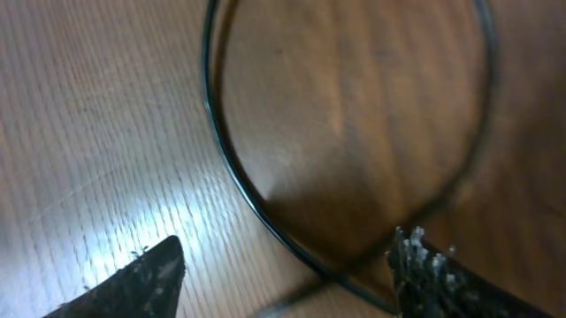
**Question:** From where the camera sits, does the surface at (513, 108) lie nearer than the surface at (72, 297)? Answer in JSON.
**Answer:** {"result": true}

